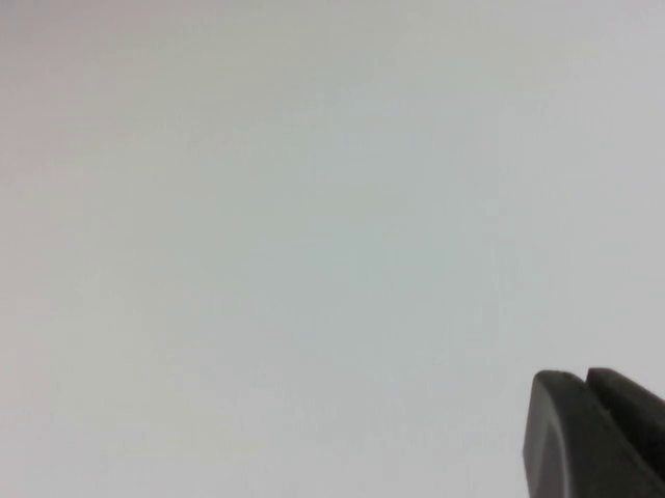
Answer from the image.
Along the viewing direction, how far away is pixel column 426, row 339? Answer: 38.6 centimeters
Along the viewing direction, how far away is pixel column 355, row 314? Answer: 39.4 centimeters
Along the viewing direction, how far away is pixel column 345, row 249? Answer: 40.5 centimeters
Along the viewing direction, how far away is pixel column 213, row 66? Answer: 44.9 centimeters
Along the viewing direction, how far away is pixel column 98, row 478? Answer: 38.6 centimeters
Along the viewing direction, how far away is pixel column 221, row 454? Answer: 38.2 centimeters
